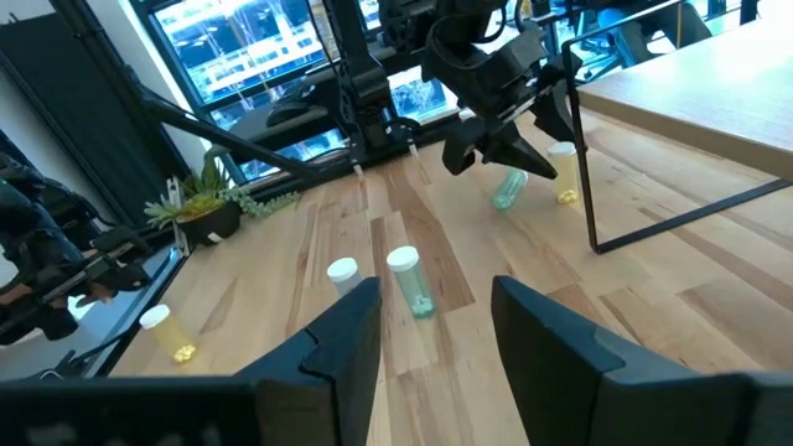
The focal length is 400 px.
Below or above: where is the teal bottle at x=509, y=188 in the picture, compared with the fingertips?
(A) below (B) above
B
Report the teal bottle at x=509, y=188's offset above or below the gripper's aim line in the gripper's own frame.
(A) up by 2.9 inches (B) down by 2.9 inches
B
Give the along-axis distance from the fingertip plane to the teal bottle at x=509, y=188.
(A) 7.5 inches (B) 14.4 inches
B
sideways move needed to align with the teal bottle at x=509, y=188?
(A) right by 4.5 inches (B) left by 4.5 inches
A
